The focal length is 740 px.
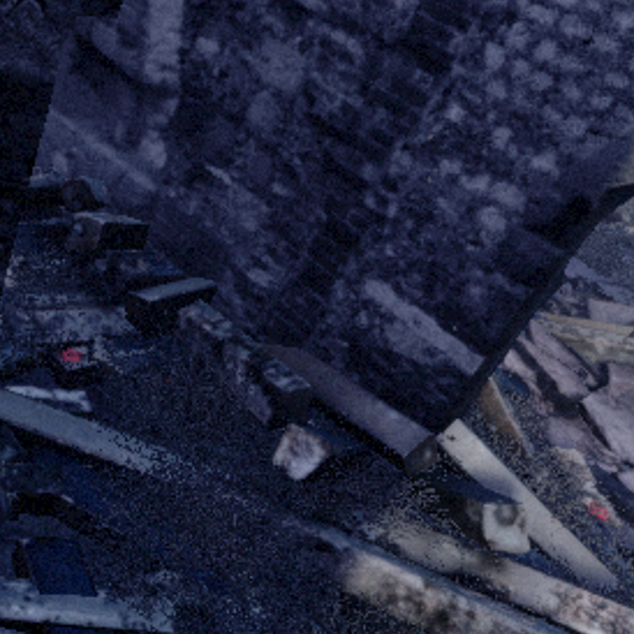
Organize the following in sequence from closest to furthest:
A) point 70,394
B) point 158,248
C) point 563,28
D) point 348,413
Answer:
point 563,28 → point 70,394 → point 348,413 → point 158,248

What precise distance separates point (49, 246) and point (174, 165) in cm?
89

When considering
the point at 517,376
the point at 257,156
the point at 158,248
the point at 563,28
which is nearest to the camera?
the point at 563,28

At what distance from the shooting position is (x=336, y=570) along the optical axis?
10.3 feet

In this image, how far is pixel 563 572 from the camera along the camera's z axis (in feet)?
12.3

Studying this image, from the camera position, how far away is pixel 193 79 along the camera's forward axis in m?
4.19

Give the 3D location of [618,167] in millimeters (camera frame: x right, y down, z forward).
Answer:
(1245, -628, 3177)

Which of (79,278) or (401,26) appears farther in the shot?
(79,278)

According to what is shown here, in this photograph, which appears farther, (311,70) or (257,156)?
(257,156)

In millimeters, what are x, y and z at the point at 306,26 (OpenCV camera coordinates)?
(-67, -1520, 3831)

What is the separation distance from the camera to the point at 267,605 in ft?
9.57

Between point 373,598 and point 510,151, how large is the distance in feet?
6.63

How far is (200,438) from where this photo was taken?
3602 millimetres

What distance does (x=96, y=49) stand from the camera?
14.6 feet

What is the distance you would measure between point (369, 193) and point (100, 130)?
193 centimetres

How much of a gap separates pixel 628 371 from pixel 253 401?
14.3 feet

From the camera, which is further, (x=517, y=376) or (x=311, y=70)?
(x=517, y=376)

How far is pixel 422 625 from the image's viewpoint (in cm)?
302

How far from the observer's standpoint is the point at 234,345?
3.81 m

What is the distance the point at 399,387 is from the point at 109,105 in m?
2.52

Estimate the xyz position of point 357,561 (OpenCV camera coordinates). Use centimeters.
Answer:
(16, 101, 314)

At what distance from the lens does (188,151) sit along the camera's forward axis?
4.37m

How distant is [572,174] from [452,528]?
1.78 m
